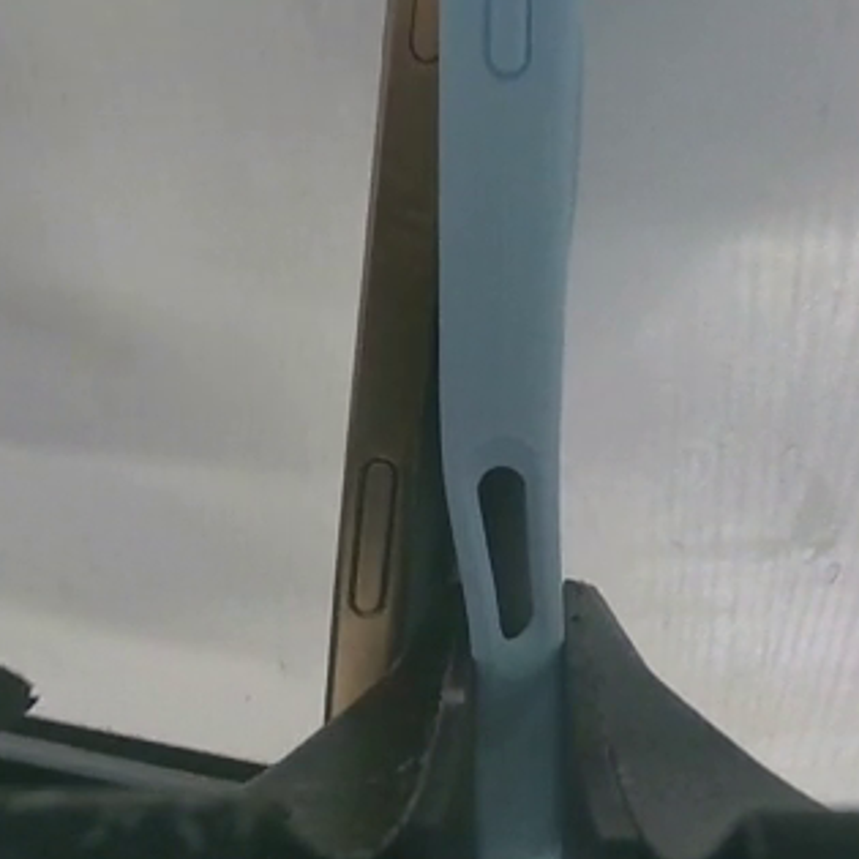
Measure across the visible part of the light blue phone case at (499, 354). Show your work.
Actual span ≈ 1.2 cm
Opposite edges: (440, 354), (560, 354)
Apparent span = 560 − 440 = 120 px
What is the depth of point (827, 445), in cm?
20.7
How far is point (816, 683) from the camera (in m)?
0.241
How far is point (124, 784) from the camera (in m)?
0.325
